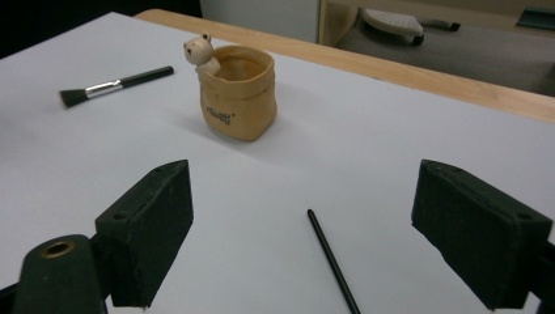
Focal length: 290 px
Which is the far one, point (x=363, y=110) or point (x=385, y=52)?
point (x=385, y=52)

Using depth, how far is point (x=385, y=52) from point (x=512, y=128) in cm? Roughly is fine.
150 cm

Checking: how far is point (x=412, y=289) from my camera right now in cm? Roughly is fine.
20 cm

